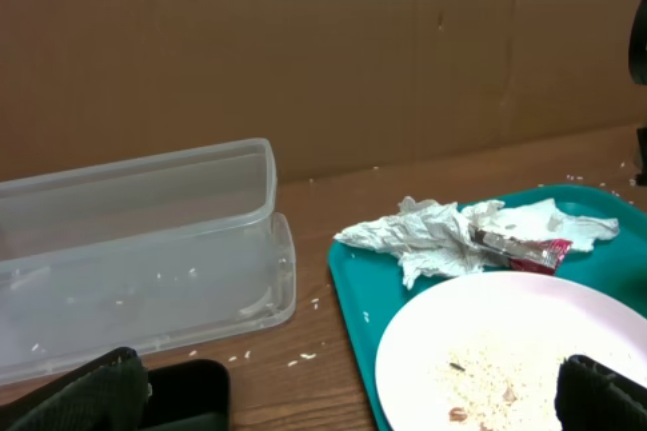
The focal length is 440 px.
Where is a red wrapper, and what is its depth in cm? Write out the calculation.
Location: (535, 256)
Endpoints: (483, 248), (563, 257)
Size in the image = sqrt((563 - 483)^2 + (257 - 248)^2) = 81 px
Physical size: about 6.4 cm
Distance from the camera = focal length * physical size / size in the image = 440 * 6.4 / 81 = 34.8 cm
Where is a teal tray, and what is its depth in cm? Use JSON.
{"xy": [622, 270], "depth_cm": 36.5}
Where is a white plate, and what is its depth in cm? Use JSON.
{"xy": [500, 299], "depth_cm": 33.0}
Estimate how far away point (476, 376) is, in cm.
28.0
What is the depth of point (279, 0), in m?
0.505
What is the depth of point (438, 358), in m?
0.294
